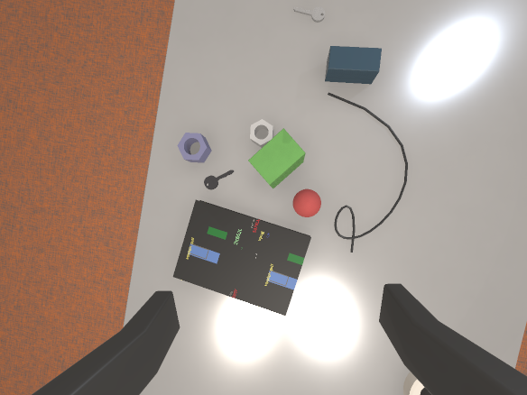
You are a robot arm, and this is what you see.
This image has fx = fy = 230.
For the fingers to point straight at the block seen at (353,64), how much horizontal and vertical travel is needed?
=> Right: 10.3 centimetres, up: 16.3 centimetres
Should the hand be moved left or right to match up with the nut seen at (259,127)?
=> Left
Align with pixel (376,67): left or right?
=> Right
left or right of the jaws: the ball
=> Right
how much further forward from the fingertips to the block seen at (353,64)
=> ~26.5 centimetres
